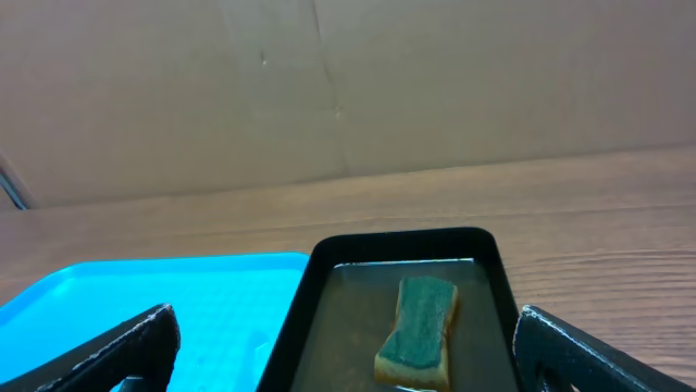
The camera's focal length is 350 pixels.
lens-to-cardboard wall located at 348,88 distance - 584 mm
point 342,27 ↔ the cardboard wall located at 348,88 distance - 93 mm
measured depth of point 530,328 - 87 mm
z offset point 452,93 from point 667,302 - 271 mm
